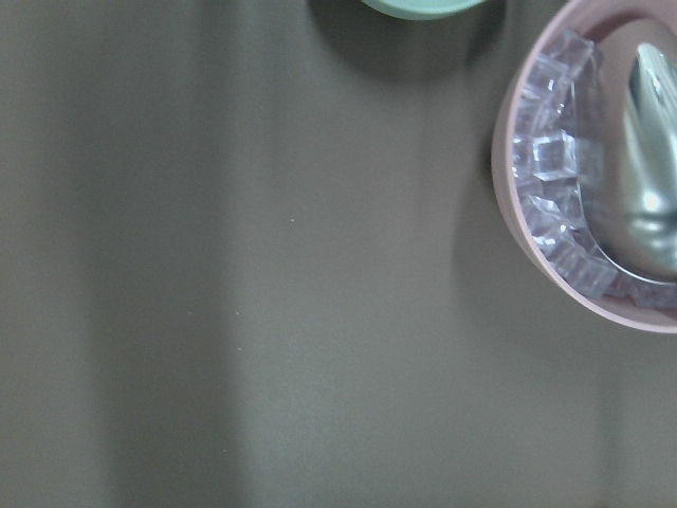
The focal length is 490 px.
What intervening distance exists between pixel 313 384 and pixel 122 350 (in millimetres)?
132

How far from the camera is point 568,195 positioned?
0.284 m

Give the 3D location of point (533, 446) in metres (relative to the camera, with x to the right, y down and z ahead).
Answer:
(0.142, 0.141, 0.357)

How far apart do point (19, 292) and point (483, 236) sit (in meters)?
0.317

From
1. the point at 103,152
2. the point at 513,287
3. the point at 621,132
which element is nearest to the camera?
the point at 621,132

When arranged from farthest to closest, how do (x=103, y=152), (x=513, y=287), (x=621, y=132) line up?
(x=513, y=287), (x=103, y=152), (x=621, y=132)

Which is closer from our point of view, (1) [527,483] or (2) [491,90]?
(2) [491,90]

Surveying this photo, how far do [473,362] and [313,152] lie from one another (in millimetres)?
185

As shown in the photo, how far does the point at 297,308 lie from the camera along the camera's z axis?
1.109 feet

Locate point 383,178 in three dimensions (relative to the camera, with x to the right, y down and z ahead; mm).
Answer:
(30, -51, 335)

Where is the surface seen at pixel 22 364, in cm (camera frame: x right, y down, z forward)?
(-21.4, 7.6, 32.9)

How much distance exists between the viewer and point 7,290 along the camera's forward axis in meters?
0.325

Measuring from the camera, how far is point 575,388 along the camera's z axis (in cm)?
35.6

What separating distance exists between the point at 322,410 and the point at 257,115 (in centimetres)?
20.7

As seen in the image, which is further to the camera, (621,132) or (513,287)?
(513,287)

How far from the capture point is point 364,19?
0.326m

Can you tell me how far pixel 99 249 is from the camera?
32.6 cm

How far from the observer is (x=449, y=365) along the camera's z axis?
348mm

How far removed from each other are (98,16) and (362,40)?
6.75 inches

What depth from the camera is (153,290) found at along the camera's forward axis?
1.085 feet

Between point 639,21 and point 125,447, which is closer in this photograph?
point 639,21

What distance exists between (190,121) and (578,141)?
241 millimetres

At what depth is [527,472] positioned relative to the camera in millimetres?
358
